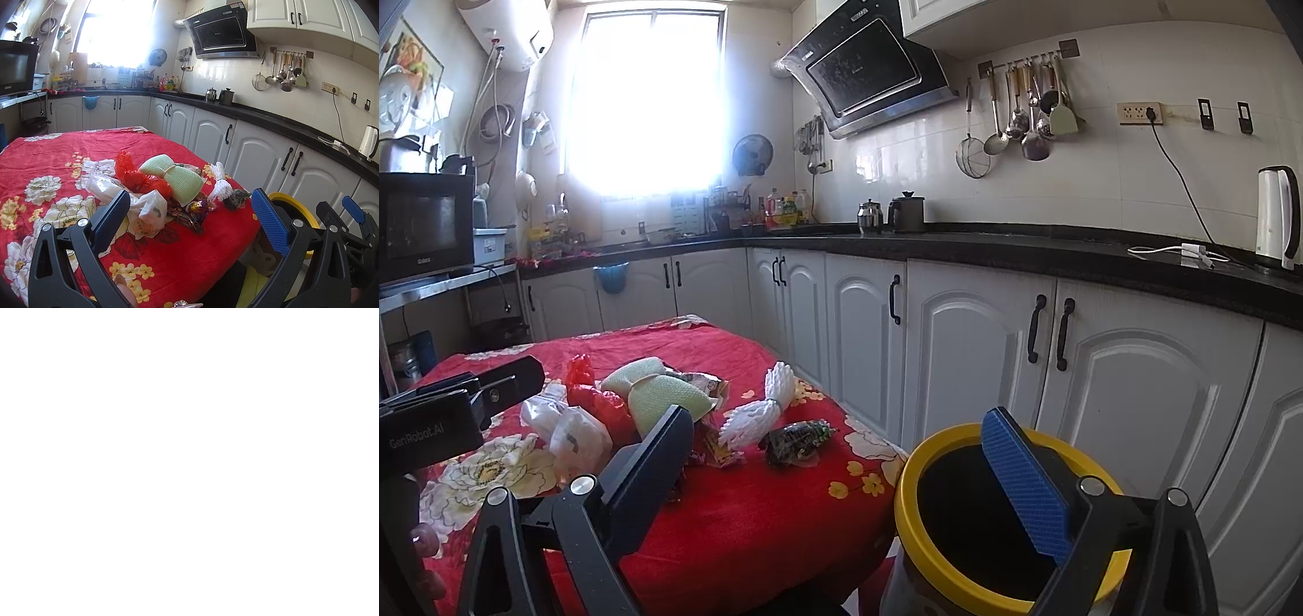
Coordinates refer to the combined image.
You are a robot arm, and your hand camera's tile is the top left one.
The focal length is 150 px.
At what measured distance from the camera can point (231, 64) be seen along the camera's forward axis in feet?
4.546

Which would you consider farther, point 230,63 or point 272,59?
point 230,63

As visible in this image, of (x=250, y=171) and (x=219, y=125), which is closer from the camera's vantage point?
(x=250, y=171)

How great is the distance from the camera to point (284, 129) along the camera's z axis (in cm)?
60.8

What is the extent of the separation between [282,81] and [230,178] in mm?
1138

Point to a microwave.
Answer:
[12, 67]

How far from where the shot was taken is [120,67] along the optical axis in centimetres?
173.2

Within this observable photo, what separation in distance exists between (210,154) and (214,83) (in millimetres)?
1029

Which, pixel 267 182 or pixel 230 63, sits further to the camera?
pixel 230 63

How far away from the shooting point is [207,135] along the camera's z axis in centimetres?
106.9

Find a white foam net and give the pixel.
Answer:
(221, 183)

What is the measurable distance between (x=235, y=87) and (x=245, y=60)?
324mm

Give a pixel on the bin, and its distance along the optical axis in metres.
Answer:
(298, 215), 0.421 metres

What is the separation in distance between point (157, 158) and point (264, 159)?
63.1 centimetres

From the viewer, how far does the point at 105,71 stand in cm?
162.7

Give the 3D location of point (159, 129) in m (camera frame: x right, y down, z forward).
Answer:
(-0.331, -0.275, 1.624)

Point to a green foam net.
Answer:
(174, 177)

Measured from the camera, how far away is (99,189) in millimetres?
227

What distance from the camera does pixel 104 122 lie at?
4.765ft

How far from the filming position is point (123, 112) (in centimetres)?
155.6

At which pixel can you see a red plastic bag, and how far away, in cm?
[138,177], 26.3 cm

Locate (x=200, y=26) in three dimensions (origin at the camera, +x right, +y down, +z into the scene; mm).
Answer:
(132, -1491, 1257)

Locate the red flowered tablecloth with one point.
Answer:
(49, 152)
